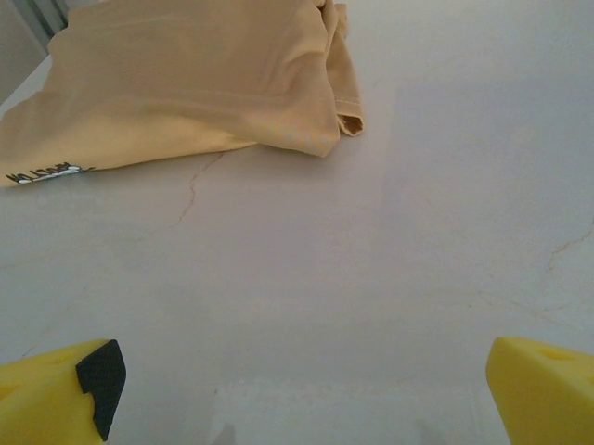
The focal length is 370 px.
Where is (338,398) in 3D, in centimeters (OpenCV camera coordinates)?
(1.5, 6.6, 13.6)

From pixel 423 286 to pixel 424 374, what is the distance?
0.038 metres

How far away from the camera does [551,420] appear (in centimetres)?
7.1

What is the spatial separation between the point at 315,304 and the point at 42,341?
12.2 cm

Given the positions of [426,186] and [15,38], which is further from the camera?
[15,38]

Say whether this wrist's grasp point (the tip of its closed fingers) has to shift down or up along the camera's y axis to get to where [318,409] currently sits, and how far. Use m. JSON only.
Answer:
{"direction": "down", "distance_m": 0.035}

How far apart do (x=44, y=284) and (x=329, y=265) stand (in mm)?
141

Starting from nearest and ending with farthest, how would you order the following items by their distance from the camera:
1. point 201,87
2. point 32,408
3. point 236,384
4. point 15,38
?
point 32,408
point 236,384
point 201,87
point 15,38

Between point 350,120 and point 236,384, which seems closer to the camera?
point 236,384

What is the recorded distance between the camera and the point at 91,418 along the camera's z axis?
0.082m

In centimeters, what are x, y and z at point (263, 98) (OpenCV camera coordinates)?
(-2.0, -7.0, 20.8)

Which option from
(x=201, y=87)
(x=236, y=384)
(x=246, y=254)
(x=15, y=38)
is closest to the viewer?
(x=236, y=384)

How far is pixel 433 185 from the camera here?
0.197 metres

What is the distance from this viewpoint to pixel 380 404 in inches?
5.27

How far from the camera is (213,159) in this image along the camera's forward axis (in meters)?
0.225

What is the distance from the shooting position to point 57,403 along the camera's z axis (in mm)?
72

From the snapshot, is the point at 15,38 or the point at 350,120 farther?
the point at 15,38

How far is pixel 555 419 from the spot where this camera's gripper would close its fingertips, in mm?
54

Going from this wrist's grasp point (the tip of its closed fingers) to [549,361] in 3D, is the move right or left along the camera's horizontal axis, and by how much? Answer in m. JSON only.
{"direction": "right", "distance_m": 0.051}

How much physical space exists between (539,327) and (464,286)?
0.103ft

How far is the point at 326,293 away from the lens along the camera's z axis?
0.536ft

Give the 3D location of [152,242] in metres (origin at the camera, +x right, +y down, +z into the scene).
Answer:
(-0.075, 0.011, 0.189)

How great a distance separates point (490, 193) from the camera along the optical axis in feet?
0.623

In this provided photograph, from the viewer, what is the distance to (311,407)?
0.444ft

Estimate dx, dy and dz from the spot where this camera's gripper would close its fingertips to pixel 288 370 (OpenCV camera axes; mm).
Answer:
(-5, 24, 51)

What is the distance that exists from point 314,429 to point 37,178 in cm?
20.8

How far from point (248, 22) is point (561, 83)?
21.7 cm
